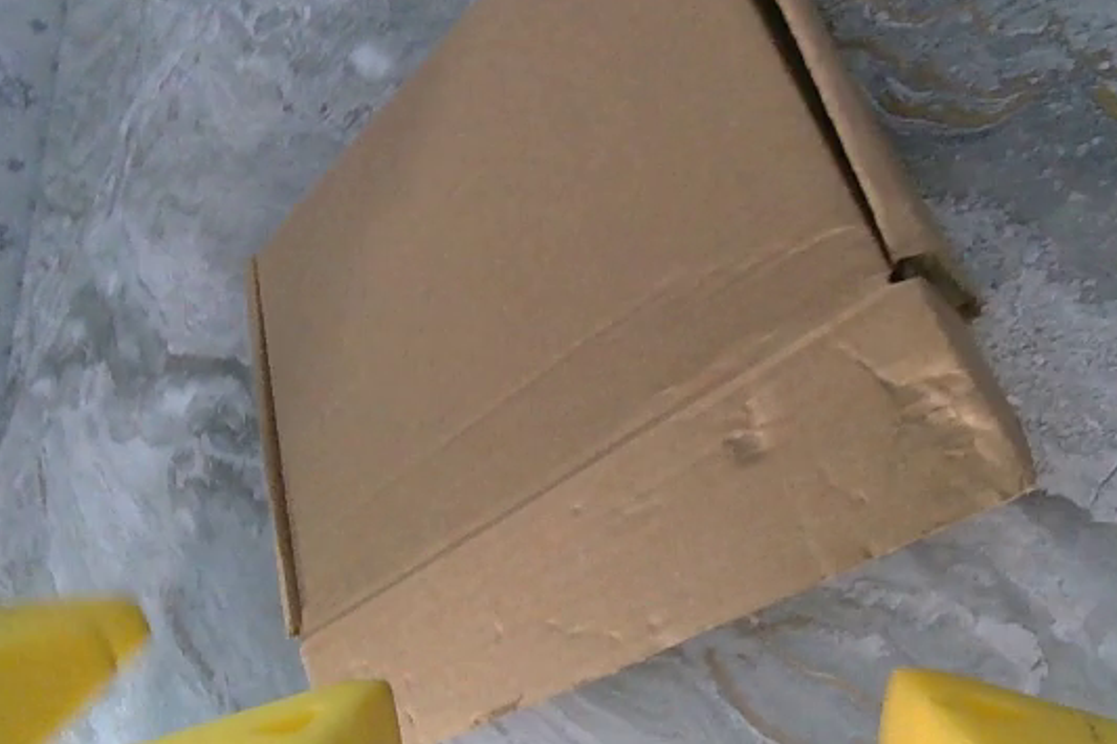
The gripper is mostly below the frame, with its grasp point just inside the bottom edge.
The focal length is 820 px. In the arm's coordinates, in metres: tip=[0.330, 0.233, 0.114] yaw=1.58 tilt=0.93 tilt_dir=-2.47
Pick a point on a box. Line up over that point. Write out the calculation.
Box: at (617, 357)
Where the gripper would land: (941, 664)
Error right in the image ~ -0.044 m
Error up in the image ~ 0.064 m
Image right, in the arm's axes = (cos(yaw), sin(yaw)) = (cos(1.58), sin(1.58)) = (-0.009, 1.000)
Image up, in the arm's axes = (-sin(yaw), cos(yaw)) = (-1.000, -0.009)
Move = error right * image right + error up * image up = -0.044 * (-0.009, 1.000) + 0.064 * (-1.000, -0.009) = (-0.064, -0.045) m
Goal = tip + move = (0.330, 0.233) + (-0.064, -0.045) = (0.266, 0.188) m
Length of the move = sqrt((-0.064)**2 + (-0.045)**2) = 0.078 m
Lined up to begin with (within 0.02 m)? 0.078 >= 0.02, so no
